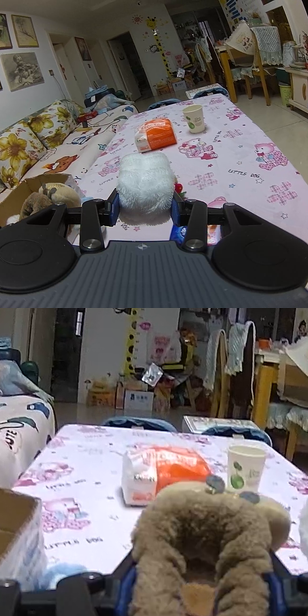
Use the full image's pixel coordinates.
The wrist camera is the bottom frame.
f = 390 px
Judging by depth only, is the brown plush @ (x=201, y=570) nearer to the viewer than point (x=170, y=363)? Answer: Yes.
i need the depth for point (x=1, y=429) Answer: ~1141 mm.
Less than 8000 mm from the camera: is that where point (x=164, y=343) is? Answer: Yes.
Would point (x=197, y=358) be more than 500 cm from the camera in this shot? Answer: No.
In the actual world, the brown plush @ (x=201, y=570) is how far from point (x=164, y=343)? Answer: ~3869 mm.
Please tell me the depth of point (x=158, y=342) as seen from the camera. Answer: ~3794 mm.
